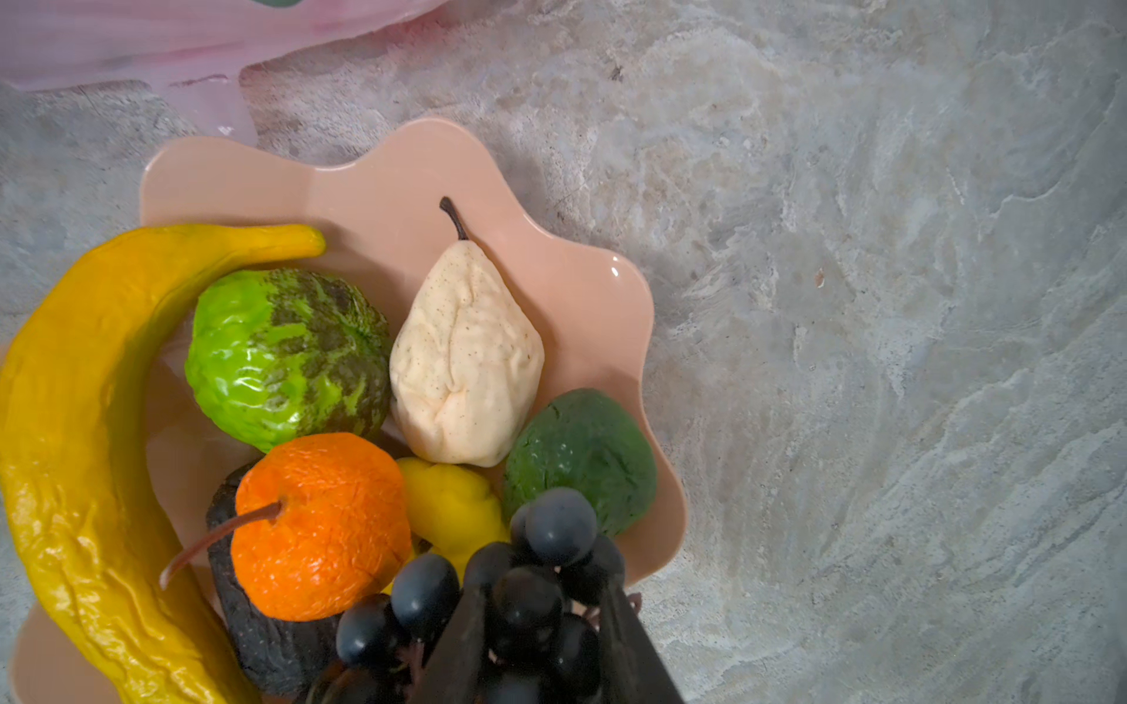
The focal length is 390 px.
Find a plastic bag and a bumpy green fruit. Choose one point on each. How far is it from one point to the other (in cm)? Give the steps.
Plastic bag: at (182, 45), depth ≈ 16.6 cm
Bumpy green fruit: at (584, 448), depth ≈ 14.6 cm
Gap across the image ≈ 22.8 cm
Depth gap = 16.6 - 14.6 = 2.0 cm
Distance = √(gap across the image² + depth gap²) = √(22.8² + 2.0²) = 22.9 cm
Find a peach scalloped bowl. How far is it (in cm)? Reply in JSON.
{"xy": [581, 291], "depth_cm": 17.6}
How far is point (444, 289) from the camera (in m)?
0.16
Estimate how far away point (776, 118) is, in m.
0.26
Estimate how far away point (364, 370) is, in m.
0.16
